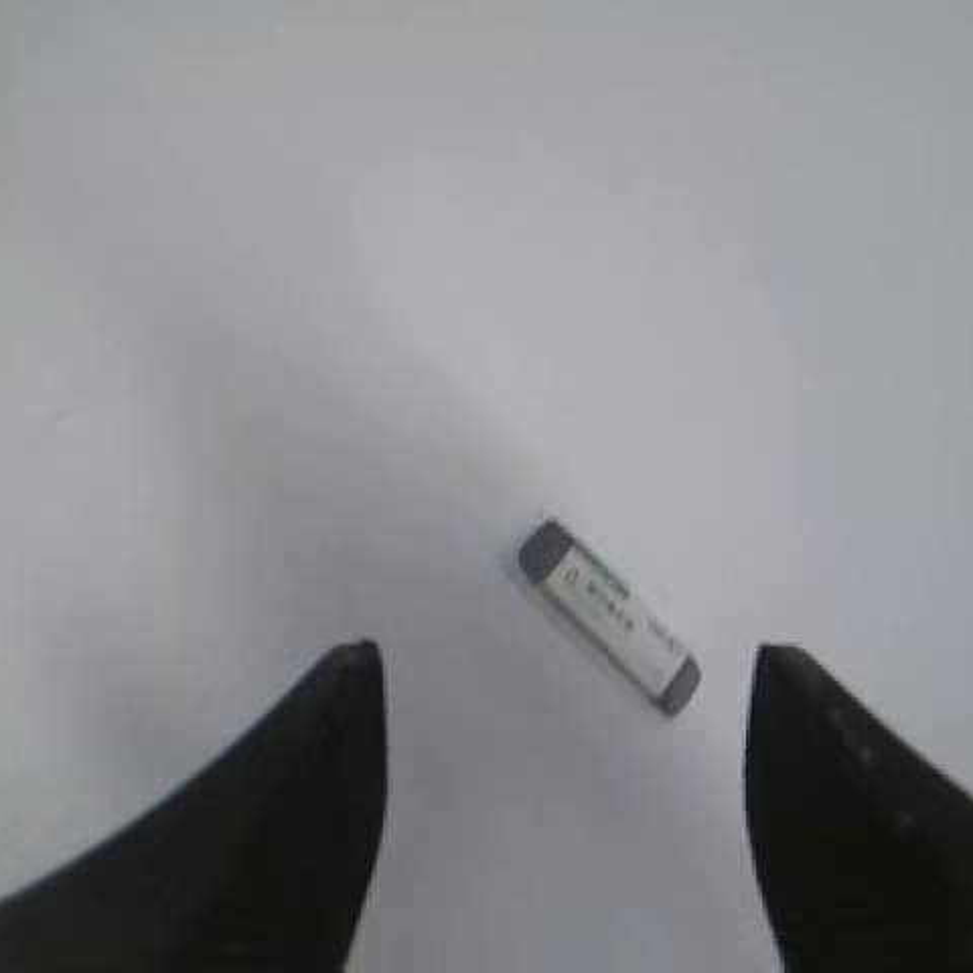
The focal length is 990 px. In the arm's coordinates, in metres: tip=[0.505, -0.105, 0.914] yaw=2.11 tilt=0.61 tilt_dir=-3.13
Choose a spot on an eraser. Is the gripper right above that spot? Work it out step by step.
Eraser: at (607, 617)
Where the gripper would land: (368, 667)
Offset right in the picture ≈ 0.062 m
Offset up in the picture ≈ 0.013 m
Picture right, in the arm's axes = (cos(yaw), sin(yaw)) = (cos(2.11), sin(2.11)) = (-0.513, 0.858)
Picture up, in the arm's axes = (-sin(yaw), cos(yaw)) = (-0.858, -0.513)
Move = offset right × picture right + offset up × picture up = 0.062 × (-0.513, 0.858) + 0.013 × (-0.858, -0.513) = (-0.043, 0.047) m
Goal = tip + move = (0.505, -0.105) + (-0.043, 0.047) = (0.462, -0.058) m
Length of the move = √((-0.043)² + 0.047²) = 0.064 m
Lined up (within 0.02 m)? 0.064 ≥ 0.02, so no
